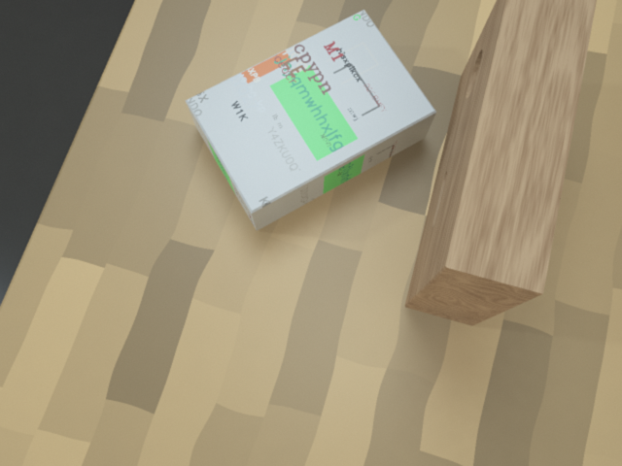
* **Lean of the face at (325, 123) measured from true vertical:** 90°
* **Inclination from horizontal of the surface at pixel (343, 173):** 90°
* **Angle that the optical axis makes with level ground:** 74°
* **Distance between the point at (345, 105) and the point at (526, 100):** 8.1 cm
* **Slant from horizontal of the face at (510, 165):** 0°
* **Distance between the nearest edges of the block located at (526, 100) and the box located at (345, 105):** 0.9 cm
